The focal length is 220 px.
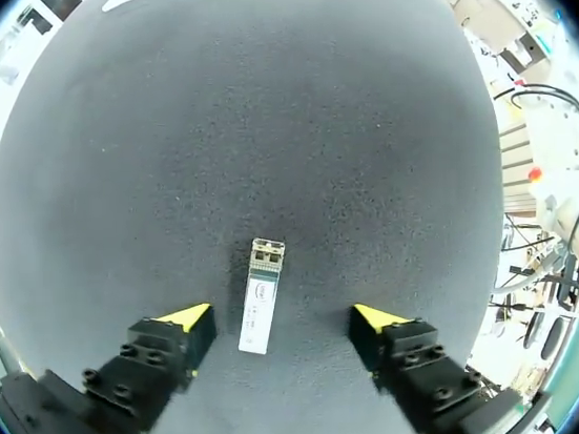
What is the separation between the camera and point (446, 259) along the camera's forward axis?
0.331 feet

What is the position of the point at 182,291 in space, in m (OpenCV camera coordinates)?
(-0.051, 0.035, 0.092)

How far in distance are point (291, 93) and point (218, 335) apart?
0.416ft

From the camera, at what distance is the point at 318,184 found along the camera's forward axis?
0.098m

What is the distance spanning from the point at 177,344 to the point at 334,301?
71 mm

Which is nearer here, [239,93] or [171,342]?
[171,342]

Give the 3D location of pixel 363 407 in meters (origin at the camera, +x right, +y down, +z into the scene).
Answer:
(0.047, 0.117, 0.093)

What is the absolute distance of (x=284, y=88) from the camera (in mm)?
100

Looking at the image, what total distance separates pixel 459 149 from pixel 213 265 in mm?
156

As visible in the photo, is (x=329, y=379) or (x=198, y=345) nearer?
(x=198, y=345)

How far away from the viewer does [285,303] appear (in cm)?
9.5

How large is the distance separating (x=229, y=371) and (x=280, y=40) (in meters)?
0.190

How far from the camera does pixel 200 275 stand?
0.093 m

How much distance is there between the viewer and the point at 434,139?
10.3 centimetres

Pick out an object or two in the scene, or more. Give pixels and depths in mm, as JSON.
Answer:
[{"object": "slim metal optical module", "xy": [260, 309], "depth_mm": 91}]

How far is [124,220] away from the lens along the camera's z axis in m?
0.091

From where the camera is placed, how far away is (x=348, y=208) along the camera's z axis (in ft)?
0.325

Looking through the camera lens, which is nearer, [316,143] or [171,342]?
[171,342]
